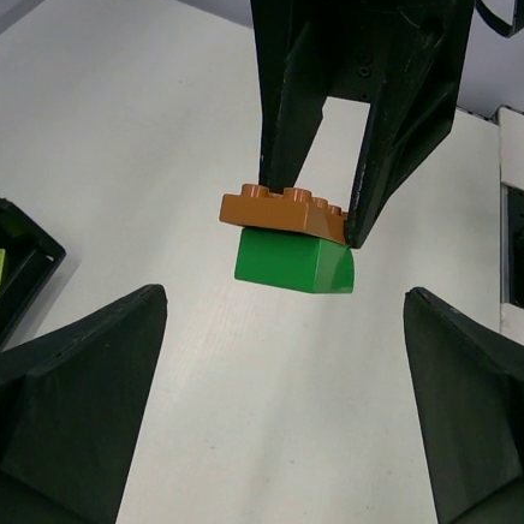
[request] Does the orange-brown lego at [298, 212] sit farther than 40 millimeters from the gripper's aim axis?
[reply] nope
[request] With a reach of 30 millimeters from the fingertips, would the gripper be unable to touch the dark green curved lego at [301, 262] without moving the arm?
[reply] nope
